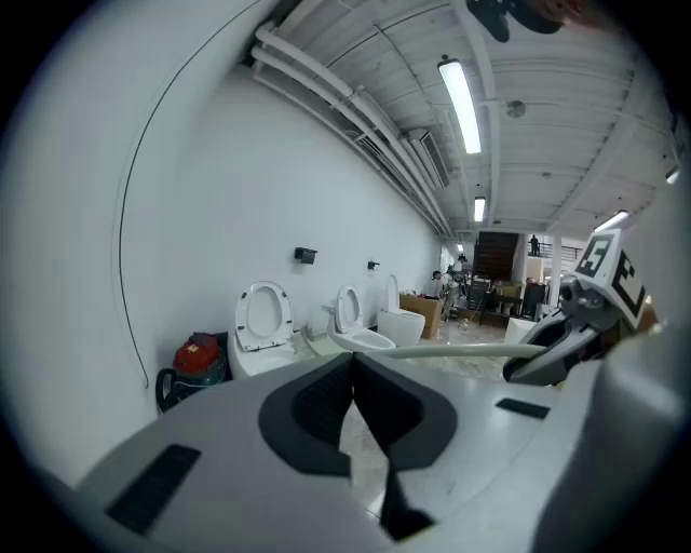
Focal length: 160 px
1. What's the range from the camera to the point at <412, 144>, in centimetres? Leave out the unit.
168
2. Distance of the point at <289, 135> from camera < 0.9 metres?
No
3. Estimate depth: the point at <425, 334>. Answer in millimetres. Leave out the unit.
2491
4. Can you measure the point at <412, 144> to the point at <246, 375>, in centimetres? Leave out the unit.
274
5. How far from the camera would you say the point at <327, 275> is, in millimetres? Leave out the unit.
1738
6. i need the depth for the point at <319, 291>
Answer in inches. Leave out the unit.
66
